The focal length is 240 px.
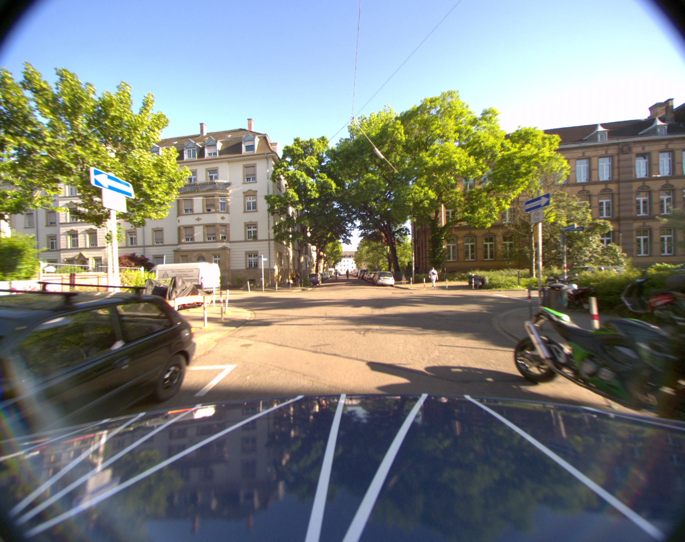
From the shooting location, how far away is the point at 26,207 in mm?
13243

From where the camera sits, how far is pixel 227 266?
26.0 m

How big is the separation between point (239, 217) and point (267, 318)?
20.7 metres

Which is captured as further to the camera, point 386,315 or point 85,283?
point 85,283

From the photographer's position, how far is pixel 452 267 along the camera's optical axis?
3038cm

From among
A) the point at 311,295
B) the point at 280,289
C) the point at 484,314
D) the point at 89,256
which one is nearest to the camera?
the point at 484,314

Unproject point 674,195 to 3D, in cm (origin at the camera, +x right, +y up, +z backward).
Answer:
(3649, 861, -2657)

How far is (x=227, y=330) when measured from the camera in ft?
24.1

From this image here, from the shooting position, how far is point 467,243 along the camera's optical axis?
3031cm

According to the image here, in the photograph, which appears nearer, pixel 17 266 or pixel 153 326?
pixel 153 326

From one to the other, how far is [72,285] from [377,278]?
20.8m

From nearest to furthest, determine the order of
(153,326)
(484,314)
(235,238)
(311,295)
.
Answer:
(153,326) < (484,314) < (311,295) < (235,238)

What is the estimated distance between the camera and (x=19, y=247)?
18.0ft

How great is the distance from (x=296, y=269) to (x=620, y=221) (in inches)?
1584

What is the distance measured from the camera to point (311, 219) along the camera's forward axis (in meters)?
24.7

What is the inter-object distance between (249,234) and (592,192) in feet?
130

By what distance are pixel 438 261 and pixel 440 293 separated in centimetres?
1297

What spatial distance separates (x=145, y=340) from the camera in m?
3.00

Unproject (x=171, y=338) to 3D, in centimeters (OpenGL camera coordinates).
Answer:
(-224, -83, -311)

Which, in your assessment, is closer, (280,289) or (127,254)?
(280,289)

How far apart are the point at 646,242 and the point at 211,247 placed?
48.8 meters

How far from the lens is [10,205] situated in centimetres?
1288

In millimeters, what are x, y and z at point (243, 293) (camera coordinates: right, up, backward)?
(-8180, -1610, -19687)
